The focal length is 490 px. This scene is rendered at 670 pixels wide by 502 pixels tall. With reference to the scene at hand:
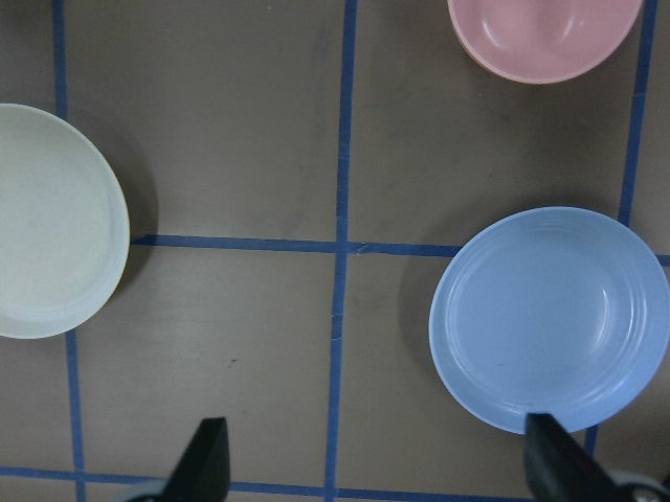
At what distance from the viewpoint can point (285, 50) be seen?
1.316 feet

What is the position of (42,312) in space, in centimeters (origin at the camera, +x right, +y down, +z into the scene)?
(-26.5, 5.5, 43.7)

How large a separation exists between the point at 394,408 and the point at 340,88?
289 mm

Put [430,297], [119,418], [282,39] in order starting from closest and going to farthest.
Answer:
[282,39]
[430,297]
[119,418]

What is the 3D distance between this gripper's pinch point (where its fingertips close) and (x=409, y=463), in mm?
335

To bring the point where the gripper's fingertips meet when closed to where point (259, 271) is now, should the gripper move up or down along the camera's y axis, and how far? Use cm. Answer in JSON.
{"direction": "up", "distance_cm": 3.9}

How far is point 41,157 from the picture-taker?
1.365 ft

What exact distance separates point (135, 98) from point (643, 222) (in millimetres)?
444

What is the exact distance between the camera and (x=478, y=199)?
16.34 inches

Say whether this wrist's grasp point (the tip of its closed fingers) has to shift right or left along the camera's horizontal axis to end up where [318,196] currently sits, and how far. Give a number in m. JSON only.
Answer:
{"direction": "left", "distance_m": 0.028}

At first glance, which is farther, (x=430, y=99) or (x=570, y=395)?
(x=570, y=395)

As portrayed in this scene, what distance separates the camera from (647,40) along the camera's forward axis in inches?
15.24

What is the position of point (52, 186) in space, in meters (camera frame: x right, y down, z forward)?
(-0.247, -0.056, 0.421)

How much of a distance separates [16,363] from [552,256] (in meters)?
0.50

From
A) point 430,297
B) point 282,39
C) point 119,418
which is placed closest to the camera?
point 282,39

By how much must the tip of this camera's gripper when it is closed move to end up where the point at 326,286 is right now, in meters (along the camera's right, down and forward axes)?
(-0.022, -0.026, 0.273)

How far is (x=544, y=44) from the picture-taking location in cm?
37.9

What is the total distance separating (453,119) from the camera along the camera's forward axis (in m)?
0.41

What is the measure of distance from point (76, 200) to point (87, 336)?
12.7 centimetres

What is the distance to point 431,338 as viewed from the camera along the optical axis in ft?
1.35

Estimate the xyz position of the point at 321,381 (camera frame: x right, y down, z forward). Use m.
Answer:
(-0.014, 0.120, 0.448)

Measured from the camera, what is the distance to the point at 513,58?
378 mm

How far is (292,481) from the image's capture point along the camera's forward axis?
0.47 m

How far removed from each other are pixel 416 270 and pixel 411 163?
93mm

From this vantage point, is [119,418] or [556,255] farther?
[119,418]

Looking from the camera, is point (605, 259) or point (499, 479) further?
point (499, 479)

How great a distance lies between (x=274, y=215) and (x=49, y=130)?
19.7 centimetres
